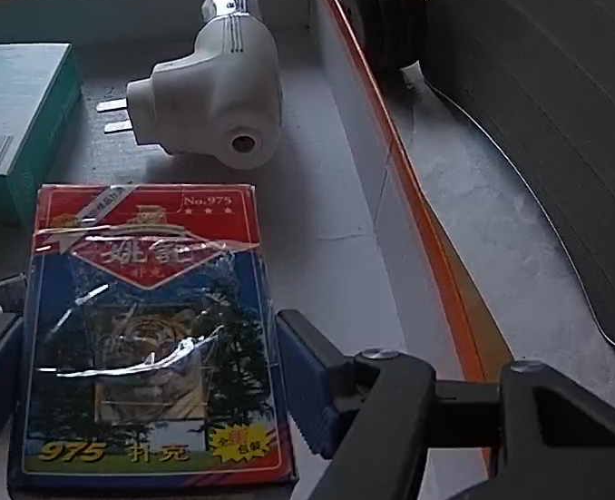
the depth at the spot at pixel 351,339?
About 9 inches
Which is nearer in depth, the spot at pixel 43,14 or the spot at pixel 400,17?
The spot at pixel 43,14
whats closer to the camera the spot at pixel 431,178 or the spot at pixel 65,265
The spot at pixel 65,265
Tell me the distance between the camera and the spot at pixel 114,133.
About 12 inches
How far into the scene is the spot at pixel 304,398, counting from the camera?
About 5 inches
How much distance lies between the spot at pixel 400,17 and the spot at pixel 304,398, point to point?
About 34 inches
